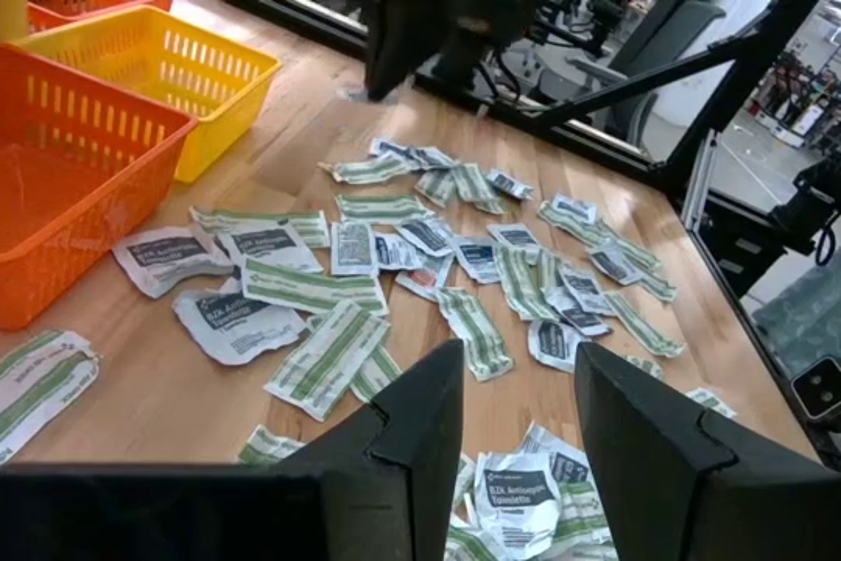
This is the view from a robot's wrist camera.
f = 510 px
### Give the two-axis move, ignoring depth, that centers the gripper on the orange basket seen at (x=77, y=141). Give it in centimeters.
left by 25.9 cm and up by 3.4 cm

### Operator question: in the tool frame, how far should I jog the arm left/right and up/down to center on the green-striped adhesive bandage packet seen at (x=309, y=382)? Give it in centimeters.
left by 10.0 cm and down by 8.5 cm

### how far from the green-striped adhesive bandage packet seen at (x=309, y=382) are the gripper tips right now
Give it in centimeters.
18.9 cm

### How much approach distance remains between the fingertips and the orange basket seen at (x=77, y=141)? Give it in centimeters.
22.4 cm

